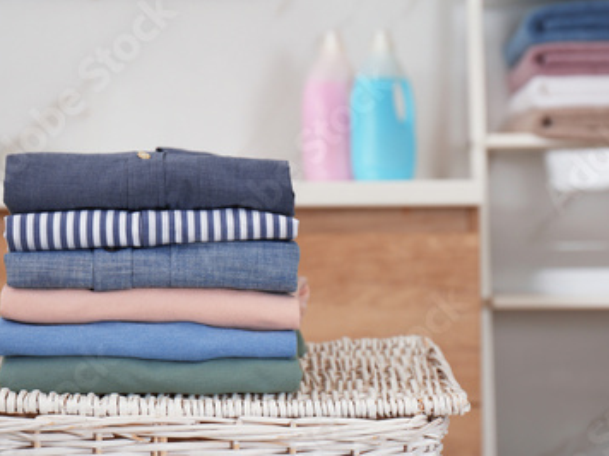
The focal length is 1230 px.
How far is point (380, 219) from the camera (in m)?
1.96
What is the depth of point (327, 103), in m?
2.22
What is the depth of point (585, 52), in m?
2.14
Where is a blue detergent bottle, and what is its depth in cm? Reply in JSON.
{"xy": [382, 116], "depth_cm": 216.5}
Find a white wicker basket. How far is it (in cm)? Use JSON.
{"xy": [211, 424], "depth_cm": 112.4}
